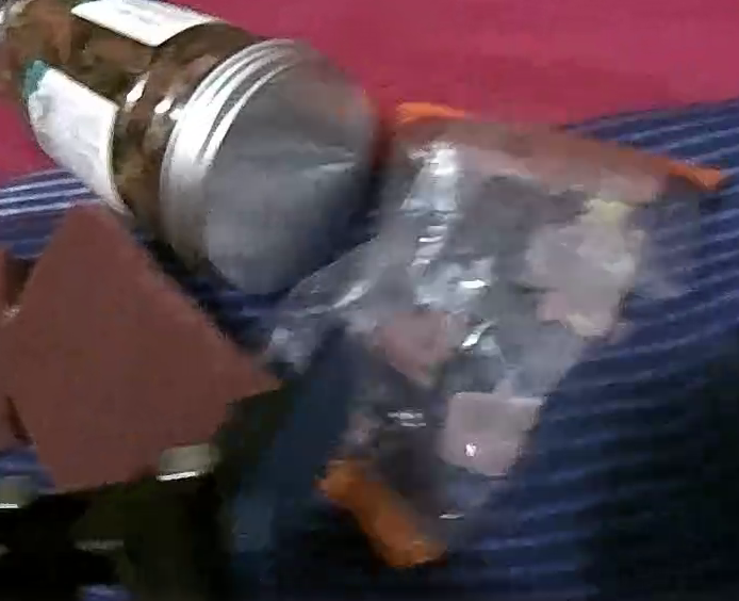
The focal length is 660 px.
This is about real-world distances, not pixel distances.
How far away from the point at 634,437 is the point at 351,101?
9.6 cm

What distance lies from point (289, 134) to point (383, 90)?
0.061m

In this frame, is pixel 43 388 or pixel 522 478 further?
pixel 43 388

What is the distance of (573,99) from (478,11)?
0.161 ft

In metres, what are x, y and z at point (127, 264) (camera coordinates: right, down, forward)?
(-0.056, -0.006, 0.144)

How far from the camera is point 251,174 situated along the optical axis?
0.432 feet

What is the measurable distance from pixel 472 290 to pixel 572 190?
0.026m

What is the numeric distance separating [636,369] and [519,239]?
0.039m

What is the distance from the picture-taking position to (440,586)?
11.9 centimetres

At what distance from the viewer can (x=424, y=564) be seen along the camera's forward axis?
12.1 centimetres

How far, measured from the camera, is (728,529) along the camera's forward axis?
0.347 ft

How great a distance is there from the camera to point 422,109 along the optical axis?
170 millimetres

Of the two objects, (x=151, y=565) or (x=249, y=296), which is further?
(x=249, y=296)

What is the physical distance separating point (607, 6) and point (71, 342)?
7.11 inches

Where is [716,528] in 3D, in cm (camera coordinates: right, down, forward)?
(6.1, 4.6, 10.7)

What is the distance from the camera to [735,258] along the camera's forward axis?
0.129m

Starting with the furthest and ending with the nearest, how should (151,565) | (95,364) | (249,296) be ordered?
(249,296) → (95,364) → (151,565)

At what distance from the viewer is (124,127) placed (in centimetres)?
13.9

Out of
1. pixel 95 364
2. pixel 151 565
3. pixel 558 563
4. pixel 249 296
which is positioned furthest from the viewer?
pixel 249 296

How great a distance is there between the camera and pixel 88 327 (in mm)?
145

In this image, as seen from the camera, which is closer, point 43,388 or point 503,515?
point 503,515

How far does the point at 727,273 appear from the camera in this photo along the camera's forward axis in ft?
0.422

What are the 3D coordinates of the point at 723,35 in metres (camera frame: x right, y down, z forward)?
(0.104, -0.077, 0.162)
